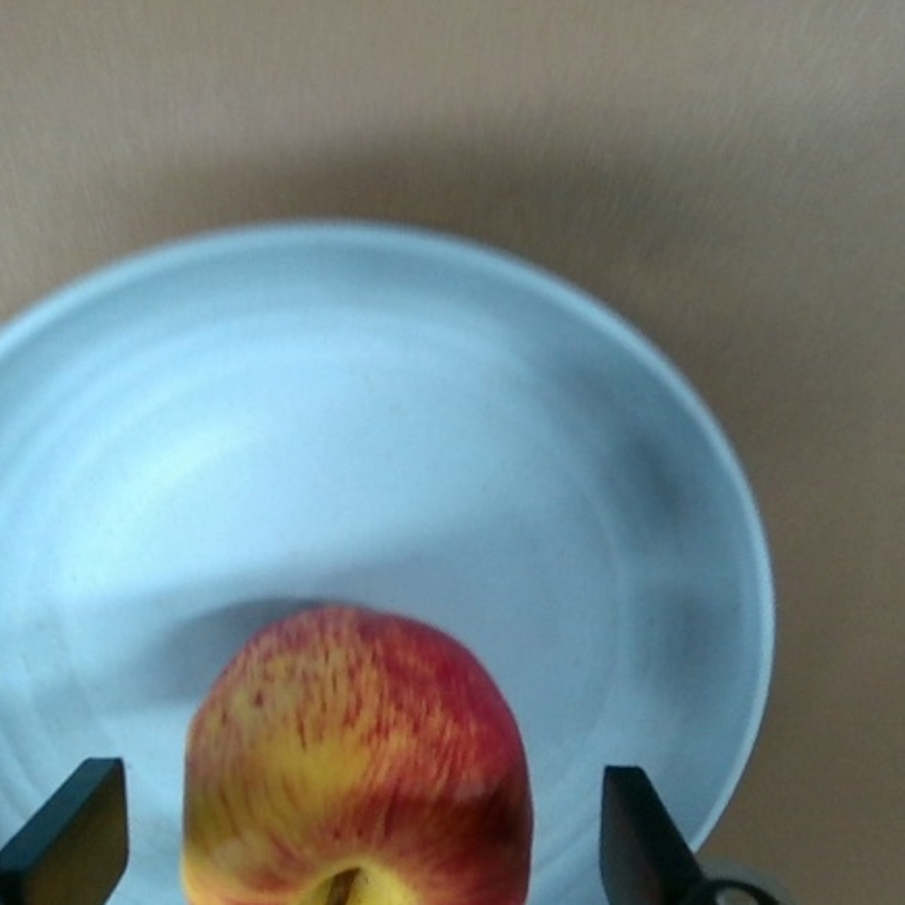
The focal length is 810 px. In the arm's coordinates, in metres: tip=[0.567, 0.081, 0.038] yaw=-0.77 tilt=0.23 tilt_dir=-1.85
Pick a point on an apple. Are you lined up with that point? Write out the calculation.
Apple: at (360, 820)
Where the gripper would land: (365, 812)
Gap right in the picture ~ -0.002 m
Gap up in the picture ~ 0.016 m
Picture right, in the arm's axes = (cos(yaw), sin(yaw)) = (cos(-0.77), sin(-0.77)) = (0.718, -0.696)
Picture up, in the arm's axes = (-sin(yaw), cos(yaw)) = (0.696, 0.718)
Move = gap right * picture right + gap up * picture up = -0.002 * (0.718, -0.696) + 0.016 * (0.696, 0.718) = (0.010, 0.013) m
Target = tip + move = (0.567, 0.081) + (0.010, 0.013) = (0.577, 0.094) m
Length of the move = sqrt(0.010**2 + 0.013**2) = 0.016 m
Lined up (within 0.02 m)? 0.016 < 0.02, so yes
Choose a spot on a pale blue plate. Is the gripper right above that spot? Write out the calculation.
Pale blue plate: at (250, 425)
Where the gripper would land: (365, 812)
Gap right in the picture ~ -0.020 m
Gap up in the picture ~ 0.075 m
Picture right, in the arm's axes = (cos(yaw), sin(yaw)) = (cos(-0.77), sin(-0.77)) = (0.718, -0.696)
Picture up, in the arm's axes = (-sin(yaw), cos(yaw)) = (0.696, 0.718)
Move = gap right * picture right + gap up * picture up = -0.020 * (0.718, -0.696) + 0.075 * (0.696, 0.718) = (0.038, 0.068) m
Target = tip + move = (0.567, 0.081) + (0.038, 0.068) = (0.605, 0.149) m
Length of the move = sqrt(0.038**2 + 0.068**2) = 0.078 m
Lined up (within 0.02 m)? 0.078 >= 0.02, so no
